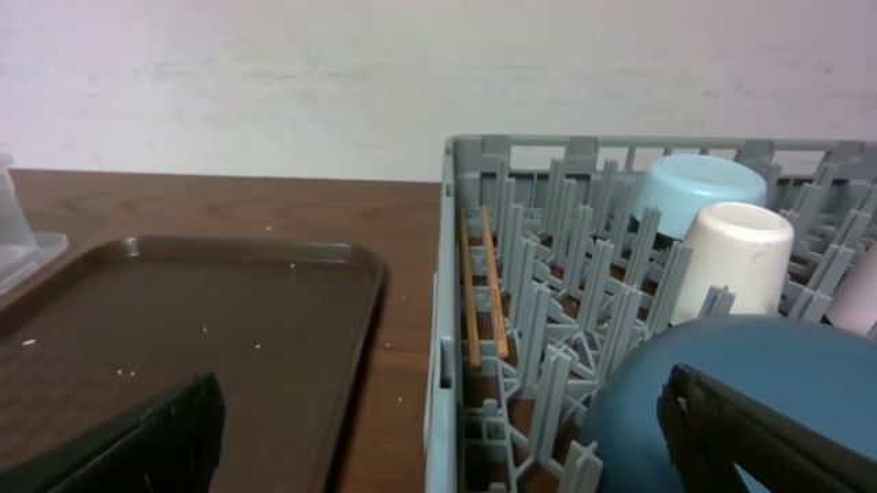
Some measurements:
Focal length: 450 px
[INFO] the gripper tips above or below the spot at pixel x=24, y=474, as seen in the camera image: Above.
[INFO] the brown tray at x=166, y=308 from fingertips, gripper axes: Left: 23.1 centimetres, down: 13.5 centimetres, forward: 24.7 centimetres.
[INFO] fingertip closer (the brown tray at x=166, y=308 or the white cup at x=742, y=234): The white cup.
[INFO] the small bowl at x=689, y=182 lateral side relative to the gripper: Right.
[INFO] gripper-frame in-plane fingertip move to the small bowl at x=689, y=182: Right: 22.1 centimetres, down: 4.0 centimetres.
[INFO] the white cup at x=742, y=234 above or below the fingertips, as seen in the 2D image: Above.
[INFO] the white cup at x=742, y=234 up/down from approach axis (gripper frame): Down: 4.1 centimetres.
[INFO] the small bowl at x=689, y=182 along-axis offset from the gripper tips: 30.4 centimetres.
